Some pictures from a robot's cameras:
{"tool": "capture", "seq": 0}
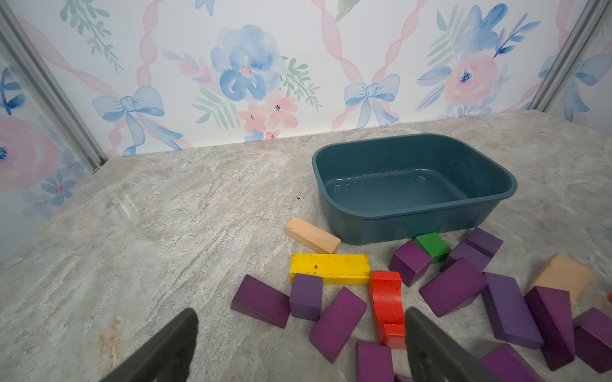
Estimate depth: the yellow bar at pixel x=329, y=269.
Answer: 242 mm
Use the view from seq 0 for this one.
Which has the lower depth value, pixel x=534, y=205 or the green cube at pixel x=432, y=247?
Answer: the green cube at pixel x=432, y=247
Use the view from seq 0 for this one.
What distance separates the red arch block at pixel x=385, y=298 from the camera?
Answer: 214 mm
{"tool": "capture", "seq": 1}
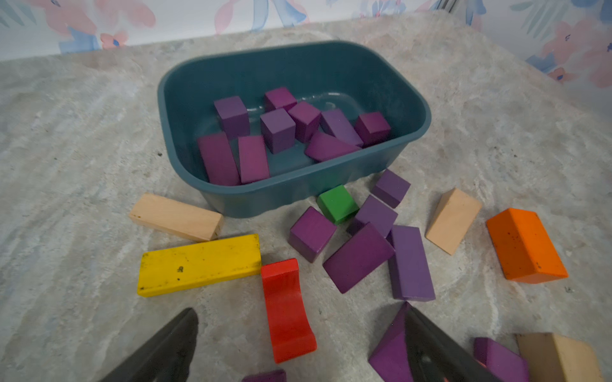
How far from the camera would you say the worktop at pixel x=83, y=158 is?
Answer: 221 mm
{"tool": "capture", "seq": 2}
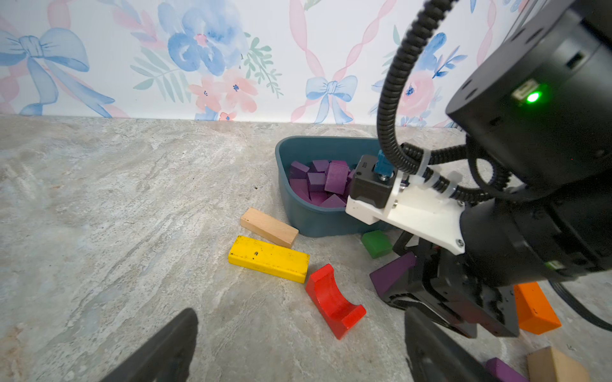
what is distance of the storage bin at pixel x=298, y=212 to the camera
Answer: 260 mm
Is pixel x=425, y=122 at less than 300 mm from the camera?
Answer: no
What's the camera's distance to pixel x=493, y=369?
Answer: 202 mm
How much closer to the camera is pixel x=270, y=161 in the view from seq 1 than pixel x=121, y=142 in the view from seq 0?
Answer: 278 mm
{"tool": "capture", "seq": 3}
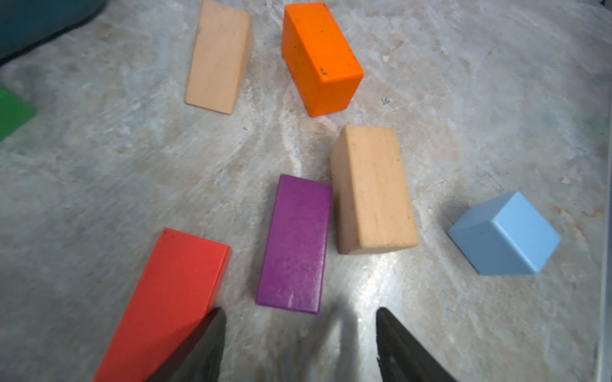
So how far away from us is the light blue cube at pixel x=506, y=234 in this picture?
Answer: 106 mm
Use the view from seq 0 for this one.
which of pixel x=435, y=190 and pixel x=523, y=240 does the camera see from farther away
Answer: pixel x=435, y=190
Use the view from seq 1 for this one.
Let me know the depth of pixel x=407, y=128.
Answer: 234 mm
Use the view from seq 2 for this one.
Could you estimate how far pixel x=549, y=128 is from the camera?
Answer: 88 mm
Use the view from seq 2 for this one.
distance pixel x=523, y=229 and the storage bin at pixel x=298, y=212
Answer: 190 mm
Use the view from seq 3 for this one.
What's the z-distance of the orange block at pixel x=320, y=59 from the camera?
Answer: 121 mm
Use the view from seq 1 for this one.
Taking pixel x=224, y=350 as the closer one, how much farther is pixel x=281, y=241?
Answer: 44 mm
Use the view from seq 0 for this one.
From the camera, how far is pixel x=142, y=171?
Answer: 442 mm
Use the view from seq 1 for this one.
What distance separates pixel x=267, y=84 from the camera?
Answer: 262 mm
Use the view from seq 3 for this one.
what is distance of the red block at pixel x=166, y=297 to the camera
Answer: 84 mm
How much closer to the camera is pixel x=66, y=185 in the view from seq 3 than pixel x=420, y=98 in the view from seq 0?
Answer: 458 mm
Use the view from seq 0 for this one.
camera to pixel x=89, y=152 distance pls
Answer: 493 mm
